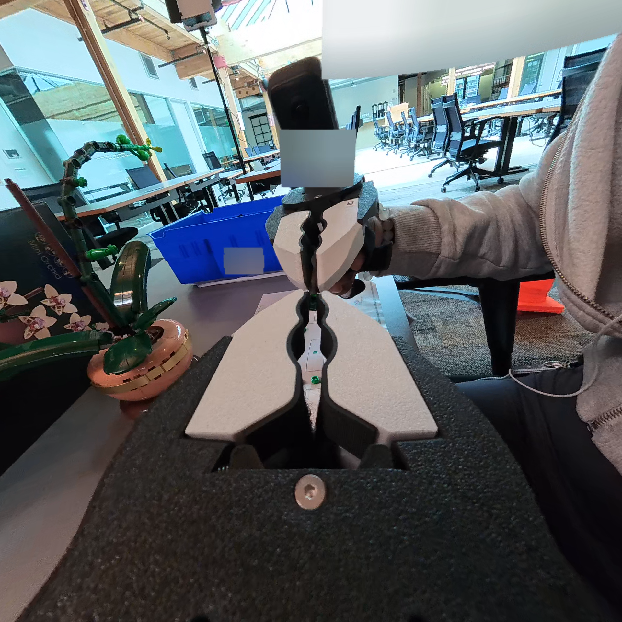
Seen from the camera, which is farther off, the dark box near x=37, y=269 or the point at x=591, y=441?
dark box near x=37, y=269

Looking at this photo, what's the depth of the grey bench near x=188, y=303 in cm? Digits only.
45.0

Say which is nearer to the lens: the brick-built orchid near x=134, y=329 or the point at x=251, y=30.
brick-built orchid near x=134, y=329

